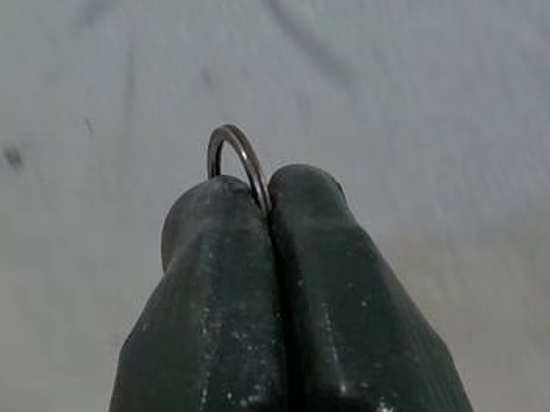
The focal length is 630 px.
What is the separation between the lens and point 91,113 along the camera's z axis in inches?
7.65

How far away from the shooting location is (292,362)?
6.4 centimetres

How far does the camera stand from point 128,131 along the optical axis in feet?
0.63

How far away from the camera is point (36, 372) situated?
26.5 centimetres

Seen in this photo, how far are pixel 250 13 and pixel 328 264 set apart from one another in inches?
4.16

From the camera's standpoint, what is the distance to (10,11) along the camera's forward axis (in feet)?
0.63

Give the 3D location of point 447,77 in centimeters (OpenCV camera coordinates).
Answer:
(3.9, -3.0, 14.8)

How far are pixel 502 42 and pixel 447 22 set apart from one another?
12 millimetres

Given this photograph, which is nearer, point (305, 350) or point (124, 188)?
point (305, 350)

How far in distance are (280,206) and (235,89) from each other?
89 millimetres

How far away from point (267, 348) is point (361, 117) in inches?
4.17

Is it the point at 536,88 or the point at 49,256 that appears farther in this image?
the point at 49,256

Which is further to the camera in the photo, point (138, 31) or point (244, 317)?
point (138, 31)

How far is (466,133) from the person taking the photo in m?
0.15

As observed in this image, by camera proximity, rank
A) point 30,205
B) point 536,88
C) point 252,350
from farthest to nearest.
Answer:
point 30,205, point 536,88, point 252,350

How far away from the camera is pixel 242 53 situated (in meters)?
0.17

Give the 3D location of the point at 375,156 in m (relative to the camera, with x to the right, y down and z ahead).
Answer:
(0.025, -0.013, 0.162)

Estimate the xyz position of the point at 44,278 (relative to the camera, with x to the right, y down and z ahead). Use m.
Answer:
(-0.088, 0.028, 0.237)

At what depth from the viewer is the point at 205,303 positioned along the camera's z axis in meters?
0.07

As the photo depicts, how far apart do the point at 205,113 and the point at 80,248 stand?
78 millimetres

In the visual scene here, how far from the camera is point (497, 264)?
16.2 centimetres

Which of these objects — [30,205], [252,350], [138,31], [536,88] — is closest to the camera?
[252,350]

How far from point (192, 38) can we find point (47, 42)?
0.174ft
